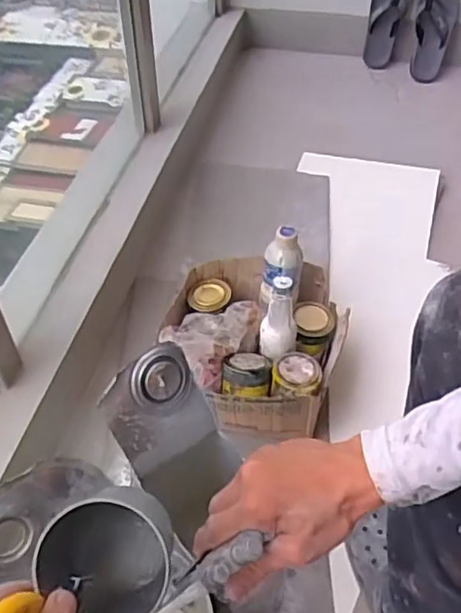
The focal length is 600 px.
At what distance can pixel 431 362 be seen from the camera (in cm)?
49.9

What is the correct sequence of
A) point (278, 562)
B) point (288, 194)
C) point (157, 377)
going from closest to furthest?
point (278, 562), point (157, 377), point (288, 194)

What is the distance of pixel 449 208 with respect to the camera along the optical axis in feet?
4.486

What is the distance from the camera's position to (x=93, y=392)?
1.023 metres

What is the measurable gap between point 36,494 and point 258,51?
151.8 cm

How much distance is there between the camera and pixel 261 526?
403 mm

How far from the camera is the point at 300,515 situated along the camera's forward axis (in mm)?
402

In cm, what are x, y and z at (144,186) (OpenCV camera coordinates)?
(-17.1, -23.9, 120.6)

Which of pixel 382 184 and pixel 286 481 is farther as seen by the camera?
pixel 382 184

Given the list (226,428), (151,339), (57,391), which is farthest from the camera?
(151,339)

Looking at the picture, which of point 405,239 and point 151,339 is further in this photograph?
point 405,239

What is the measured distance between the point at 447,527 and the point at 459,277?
235 mm

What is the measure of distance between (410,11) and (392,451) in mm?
1534

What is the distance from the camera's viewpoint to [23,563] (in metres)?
0.518

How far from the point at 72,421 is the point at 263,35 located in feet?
4.084

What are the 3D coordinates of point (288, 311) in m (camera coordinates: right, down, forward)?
(0.081, 0.007, 0.859)

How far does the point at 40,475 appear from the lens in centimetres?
52.0

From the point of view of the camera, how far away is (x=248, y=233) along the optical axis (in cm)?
122.7

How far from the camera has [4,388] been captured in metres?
0.822

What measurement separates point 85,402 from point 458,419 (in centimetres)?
73.0

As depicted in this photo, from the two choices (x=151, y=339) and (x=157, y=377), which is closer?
(x=157, y=377)

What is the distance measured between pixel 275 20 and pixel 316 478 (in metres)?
1.563

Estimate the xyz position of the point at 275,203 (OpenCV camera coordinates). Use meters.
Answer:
(0.095, -0.215, 1.280)
